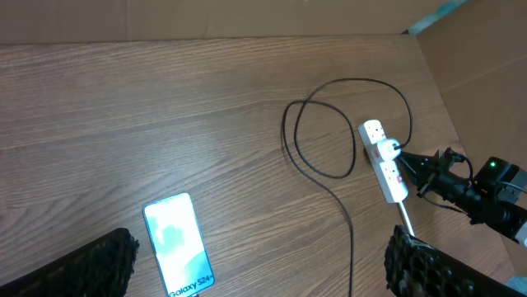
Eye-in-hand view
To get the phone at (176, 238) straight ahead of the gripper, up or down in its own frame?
down
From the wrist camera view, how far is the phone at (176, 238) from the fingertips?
15.2 in
